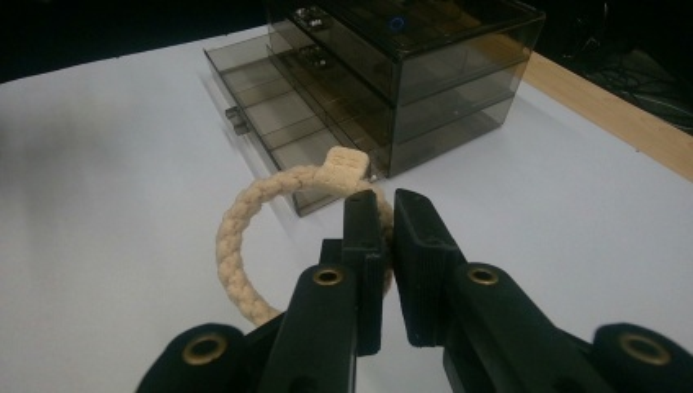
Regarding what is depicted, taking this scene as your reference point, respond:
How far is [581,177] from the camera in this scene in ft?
0.950

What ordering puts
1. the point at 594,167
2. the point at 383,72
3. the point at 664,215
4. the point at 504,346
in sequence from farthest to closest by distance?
the point at 594,167 > the point at 664,215 > the point at 383,72 > the point at 504,346

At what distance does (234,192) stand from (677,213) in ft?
1.107

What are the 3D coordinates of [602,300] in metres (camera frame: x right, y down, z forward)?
(0.161, 0.065, 0.221)

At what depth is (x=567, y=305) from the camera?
219 mm

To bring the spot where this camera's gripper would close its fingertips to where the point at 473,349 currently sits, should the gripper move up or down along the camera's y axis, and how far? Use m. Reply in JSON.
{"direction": "down", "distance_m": 0.021}

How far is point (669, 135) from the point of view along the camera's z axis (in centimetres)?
35.5

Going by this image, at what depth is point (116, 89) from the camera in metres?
0.376

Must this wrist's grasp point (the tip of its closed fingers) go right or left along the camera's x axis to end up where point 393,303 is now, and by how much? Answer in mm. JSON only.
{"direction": "right", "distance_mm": 20}

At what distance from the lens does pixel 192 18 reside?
0.461m

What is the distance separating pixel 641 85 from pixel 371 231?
203.8 centimetres

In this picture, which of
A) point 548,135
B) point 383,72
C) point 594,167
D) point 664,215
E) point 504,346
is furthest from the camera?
point 548,135

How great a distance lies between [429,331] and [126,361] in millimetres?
195

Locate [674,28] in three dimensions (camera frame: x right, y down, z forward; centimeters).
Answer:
(130.4, -66.5, 140.9)

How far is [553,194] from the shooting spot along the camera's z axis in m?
0.279

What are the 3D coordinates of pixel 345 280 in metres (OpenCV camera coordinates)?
(0.000, 0.016, 0.066)

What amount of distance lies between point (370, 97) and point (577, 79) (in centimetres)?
31.3

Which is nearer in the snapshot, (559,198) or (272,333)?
(272,333)

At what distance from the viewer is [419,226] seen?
3.13 inches

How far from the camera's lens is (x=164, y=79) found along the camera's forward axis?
1.281 ft

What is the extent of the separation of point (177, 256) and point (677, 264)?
338mm

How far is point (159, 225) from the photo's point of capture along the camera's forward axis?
0.260 m

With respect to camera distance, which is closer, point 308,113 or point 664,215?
point 664,215

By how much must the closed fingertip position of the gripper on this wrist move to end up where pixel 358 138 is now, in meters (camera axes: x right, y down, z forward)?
(0.002, -0.058, 0.203)

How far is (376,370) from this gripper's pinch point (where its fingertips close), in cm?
12.2

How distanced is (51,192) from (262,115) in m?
0.182

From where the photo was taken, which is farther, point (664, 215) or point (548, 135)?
point (548, 135)
